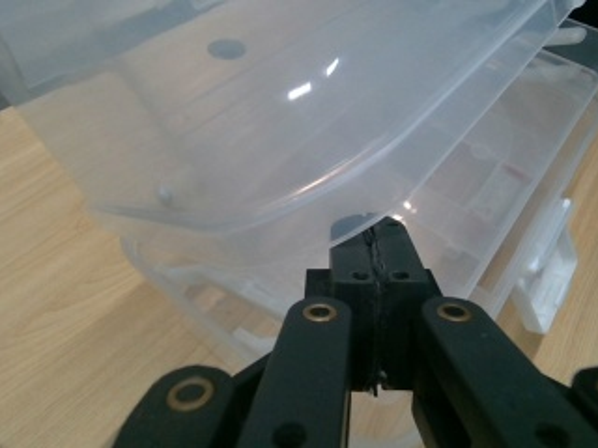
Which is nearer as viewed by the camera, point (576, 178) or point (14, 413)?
point (14, 413)

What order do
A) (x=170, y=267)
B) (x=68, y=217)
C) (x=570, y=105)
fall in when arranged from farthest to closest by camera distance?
1. (x=570, y=105)
2. (x=68, y=217)
3. (x=170, y=267)

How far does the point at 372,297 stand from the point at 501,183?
32.6 centimetres

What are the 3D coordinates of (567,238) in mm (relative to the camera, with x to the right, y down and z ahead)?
(174, 9, 252)

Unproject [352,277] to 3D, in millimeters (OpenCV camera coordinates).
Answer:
(11, 11, 84)

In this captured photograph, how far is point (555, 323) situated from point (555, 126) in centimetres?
21.8

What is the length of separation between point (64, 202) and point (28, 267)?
0.214 ft

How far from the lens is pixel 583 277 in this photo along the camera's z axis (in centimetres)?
30.9

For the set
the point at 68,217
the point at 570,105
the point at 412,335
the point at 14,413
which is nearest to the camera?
the point at 412,335

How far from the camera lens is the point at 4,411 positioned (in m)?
0.26

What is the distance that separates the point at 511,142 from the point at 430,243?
15.2cm

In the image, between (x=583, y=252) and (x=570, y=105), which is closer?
(x=583, y=252)

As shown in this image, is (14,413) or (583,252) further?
(583,252)

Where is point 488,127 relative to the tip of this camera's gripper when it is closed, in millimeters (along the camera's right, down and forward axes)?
(175, -104, 285)

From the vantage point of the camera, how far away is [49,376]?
10.62 inches

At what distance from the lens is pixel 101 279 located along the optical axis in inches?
12.32

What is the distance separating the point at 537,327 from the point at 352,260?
0.657ft

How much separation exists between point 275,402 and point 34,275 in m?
0.33

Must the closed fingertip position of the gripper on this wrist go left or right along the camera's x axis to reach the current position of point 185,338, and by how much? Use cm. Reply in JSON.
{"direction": "left", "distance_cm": 9.5}

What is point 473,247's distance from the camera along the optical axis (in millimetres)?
320

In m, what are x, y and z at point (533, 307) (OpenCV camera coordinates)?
(0.137, 0.048, 0.228)

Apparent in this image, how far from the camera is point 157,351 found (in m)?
0.28

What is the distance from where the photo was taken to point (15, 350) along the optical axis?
11.05 inches

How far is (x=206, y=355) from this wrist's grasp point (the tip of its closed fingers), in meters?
0.20

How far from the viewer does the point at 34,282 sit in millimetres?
311

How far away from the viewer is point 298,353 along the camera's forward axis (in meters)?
0.06

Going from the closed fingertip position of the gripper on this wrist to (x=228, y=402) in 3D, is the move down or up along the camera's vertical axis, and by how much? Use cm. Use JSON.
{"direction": "down", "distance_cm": 1.8}
